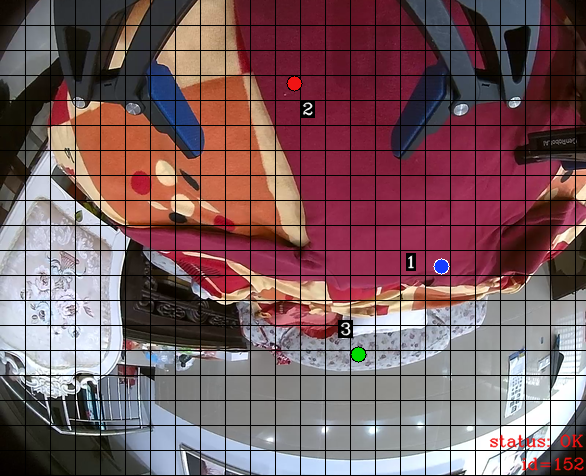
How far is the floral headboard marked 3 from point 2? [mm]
1132 mm.
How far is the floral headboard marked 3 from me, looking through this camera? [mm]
933 mm.
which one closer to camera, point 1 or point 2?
Point 2.
